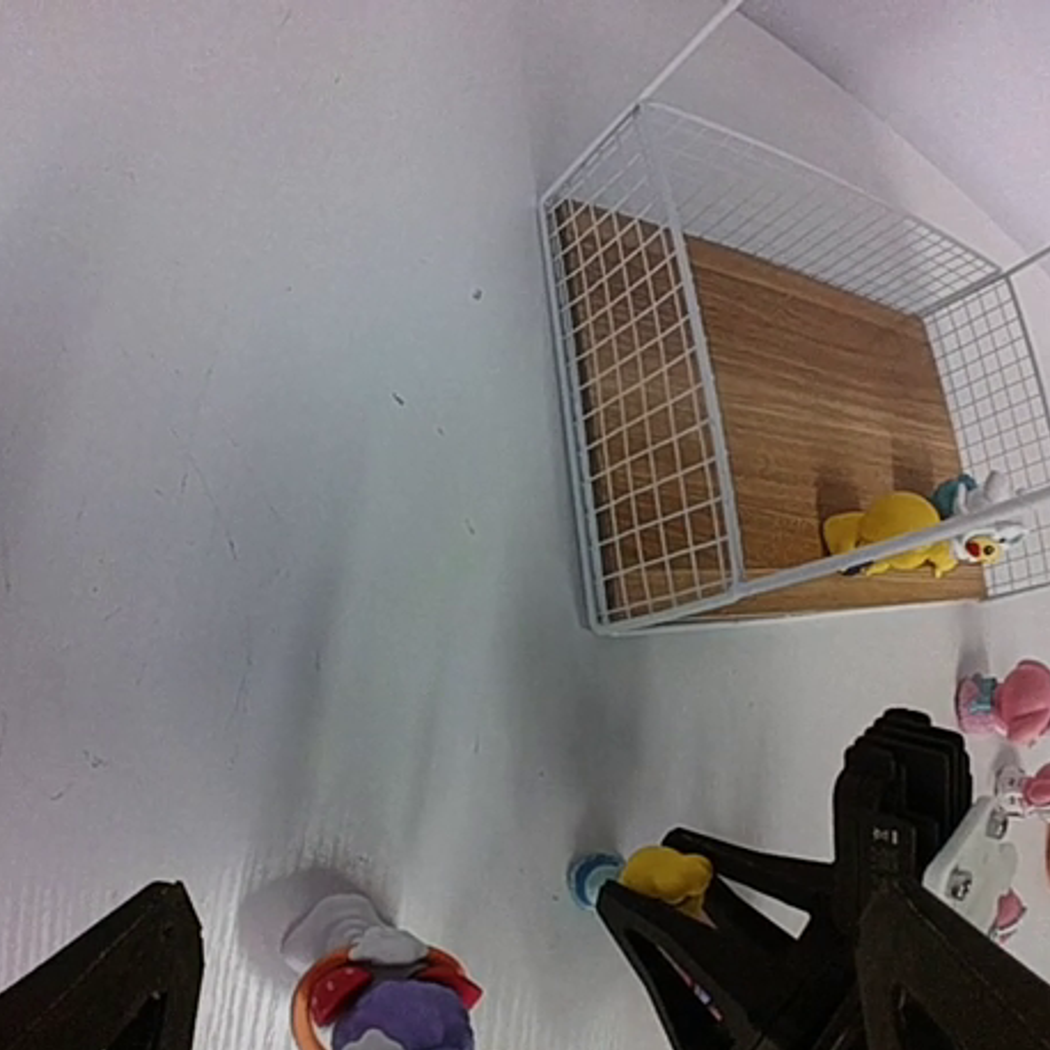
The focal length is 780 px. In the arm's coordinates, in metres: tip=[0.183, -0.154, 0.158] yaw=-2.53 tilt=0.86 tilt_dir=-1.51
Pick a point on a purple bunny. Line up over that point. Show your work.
Purple bunny: pixel (404, 1032)
Spot straight below the gripper: (268, 815)
Offset right in the image ≈ 0.017 m
Offset up in the image ≈ -0.047 m
Image right, in the arm's axes = (cos(yaw), sin(yaw)) = (cos(-2.53), sin(-2.53)) = (-0.819, -0.574)
Image up, in the arm's axes = (-sin(yaw), cos(yaw)) = (0.574, -0.819)
Move = offset right · image right + offset up · image up = 0.017 · (-0.819, -0.574) + (-0.047) · (0.574, -0.819) = (-0.041, 0.029) m
Goal = tip + move = (0.183, -0.154) + (-0.041, 0.029) = (0.142, -0.125) m
Distance to move = √((-0.041)² + 0.029²) = 0.050 m
Lined up before the move (within 0.02 m)? 0.050 ≥ 0.02, so no
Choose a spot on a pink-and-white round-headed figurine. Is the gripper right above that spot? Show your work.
Pink-and-white round-headed figurine: pixel (1016, 709)
Spot straight below the gripper: (268, 815)
Offset right in the image ≈ 0.384 m
Offset up in the image ≈ 0.031 m
Image right, in the arm's axes = (cos(yaw), sin(yaw)) = (cos(-2.53), sin(-2.53)) = (-0.819, -0.574)
Image up, in the arm's axes = (-sin(yaw), cos(yaw)) = (0.574, -0.819)
Move = offset right · image right + offset up · image up = 0.384 · (-0.819, -0.574) + 0.031 · (0.574, -0.819) = (-0.297, -0.246) m
Goal = tip + move = (0.183, -0.154) + (-0.297, -0.246) = (-0.114, -0.400) m
Distance to move = √((-0.297)² + (-0.246)²) = 0.386 m
Lined up (within 0.02 m)? 0.386 ≥ 0.02, so no
